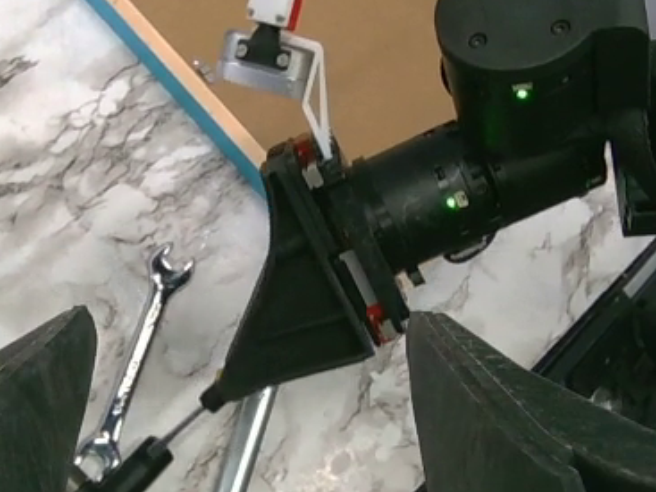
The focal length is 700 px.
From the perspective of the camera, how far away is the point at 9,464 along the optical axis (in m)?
0.10

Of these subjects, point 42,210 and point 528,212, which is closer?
point 528,212

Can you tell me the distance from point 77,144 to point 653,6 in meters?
0.61

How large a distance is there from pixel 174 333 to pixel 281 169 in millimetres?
172

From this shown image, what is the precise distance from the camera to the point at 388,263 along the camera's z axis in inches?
12.63

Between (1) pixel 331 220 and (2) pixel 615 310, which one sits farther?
(2) pixel 615 310

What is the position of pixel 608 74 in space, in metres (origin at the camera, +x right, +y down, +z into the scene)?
(0.100, -0.061, 0.254)

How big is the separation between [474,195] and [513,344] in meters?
0.25

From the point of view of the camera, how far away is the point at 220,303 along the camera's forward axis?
0.45 meters

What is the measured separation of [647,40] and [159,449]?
308 mm

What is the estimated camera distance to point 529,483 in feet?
0.26

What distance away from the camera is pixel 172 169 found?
0.47 meters

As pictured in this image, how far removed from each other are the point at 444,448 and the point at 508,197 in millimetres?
211

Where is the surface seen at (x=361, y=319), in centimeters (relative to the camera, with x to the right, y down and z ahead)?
(1.5, 3.4, 32.4)

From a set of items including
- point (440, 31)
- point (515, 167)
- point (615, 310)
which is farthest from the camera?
point (615, 310)

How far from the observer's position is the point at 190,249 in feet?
1.49

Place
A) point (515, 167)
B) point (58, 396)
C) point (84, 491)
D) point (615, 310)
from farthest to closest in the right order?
point (615, 310) → point (84, 491) → point (515, 167) → point (58, 396)

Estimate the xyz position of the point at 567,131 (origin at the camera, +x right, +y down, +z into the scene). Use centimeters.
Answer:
(9.3, -4.5, 27.8)

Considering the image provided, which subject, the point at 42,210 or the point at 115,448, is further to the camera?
the point at 42,210

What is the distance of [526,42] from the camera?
24.2 centimetres

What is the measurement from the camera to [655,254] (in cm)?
62.4

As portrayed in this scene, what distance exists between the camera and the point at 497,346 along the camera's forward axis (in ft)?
1.72

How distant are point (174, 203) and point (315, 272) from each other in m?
0.17
